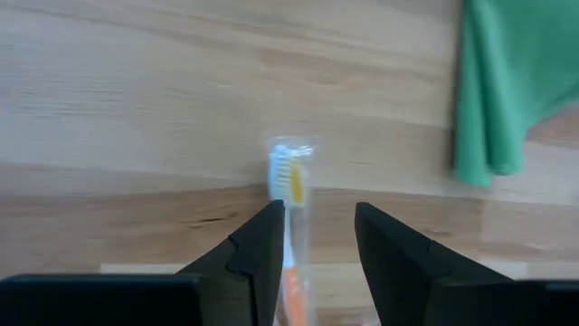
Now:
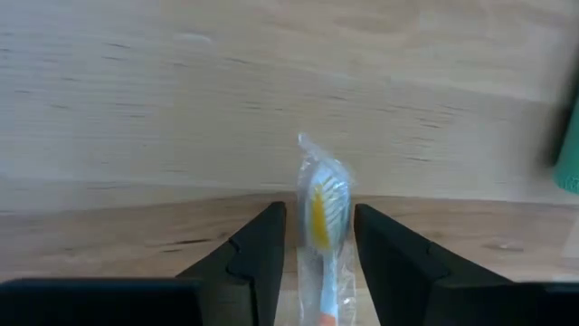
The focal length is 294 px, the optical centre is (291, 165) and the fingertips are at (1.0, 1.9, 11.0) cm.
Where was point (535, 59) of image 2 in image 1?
[424, 100]
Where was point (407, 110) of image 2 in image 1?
[347, 129]
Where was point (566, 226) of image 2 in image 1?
[477, 216]
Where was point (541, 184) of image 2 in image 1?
[449, 182]
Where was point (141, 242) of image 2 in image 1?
[161, 221]
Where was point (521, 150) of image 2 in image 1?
[429, 157]
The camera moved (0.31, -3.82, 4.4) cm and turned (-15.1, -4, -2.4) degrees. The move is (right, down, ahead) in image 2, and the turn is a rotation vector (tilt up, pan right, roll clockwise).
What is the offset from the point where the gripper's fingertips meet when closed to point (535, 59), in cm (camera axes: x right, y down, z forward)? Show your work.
Same point in image 1: (424, 100)
Lens distortion: small
With the camera's turn undone = (424, 100) rotated by (15.1, 4, 2.4) degrees = (470, 14)
Shift in x = 470 - 535 = -65 px
Pixels from centre = 470 - 291 = 179 px
Depth = (focal length * move right - pixels from centre * move ahead) / shift = (294 * 0.31 - 179 * 4.4) / (-65) = (91.14 - 787.6) / (-65) = -696.46 / (-65) = 10.7 cm
Right of the camera = (x - centre x) * depth / focal length = (535 - 291) * 10.7 / 294 = 8.9 cm
Down from the camera = (y - centre y) * depth / focal length = (59 - 165) * 10.7 / 294 = -3.9 cm
From the fingertips = (right, down, depth) - fingertips = (8.9, -3.9, 10.7) - (1.0, 1.9, 11.0) = (7.9, -5.8, -0.3) cm
Between the fingers? no
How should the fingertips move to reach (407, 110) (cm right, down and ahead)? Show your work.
Same point in image 1: (347, 129)
Lens distortion: small
With the camera's turn undone = (347, 129) rotated by (15.1, 4, 2.4) degrees = (377, 48)
Shift in y = 48 - 110 = -62 px
Pixels from centre = 48 - 165 = -117 px
Depth = (focal length * move down - pixels from centre * move ahead) / shift = (294 * (-3.82) - (-117) * 4.4) / (-62) = (-1123.08 - (-514.8)) / (-62) = -608.28 / (-62) = 9.8 cm
Right of the camera = (x - centre x) * depth / focal length = (407 - 291) * 9.8 / 294 = 3.9 cm
Down from the camera = (y - centre y) * depth / focal length = (110 - 165) * 9.8 / 294 = -1.8 cm
From the fingertips = (right, down, depth) - fingertips = (3.9, -1.8, 9.8) - (1.0, 1.9, 11.0) = (2.9, -3.7, -1.2) cm
Between the fingers? no
